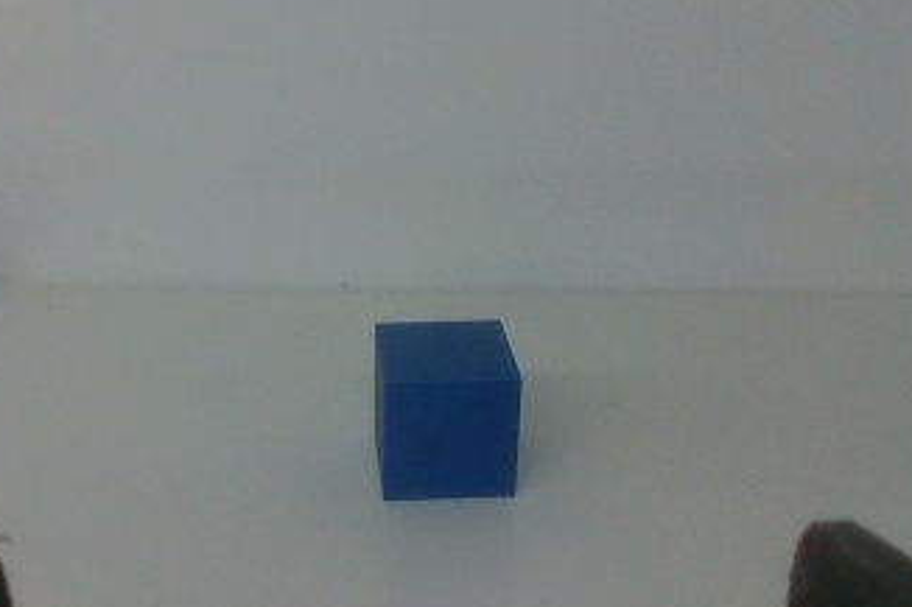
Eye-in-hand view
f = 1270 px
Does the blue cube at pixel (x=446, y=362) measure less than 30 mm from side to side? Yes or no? no
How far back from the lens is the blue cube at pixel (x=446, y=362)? 453 mm
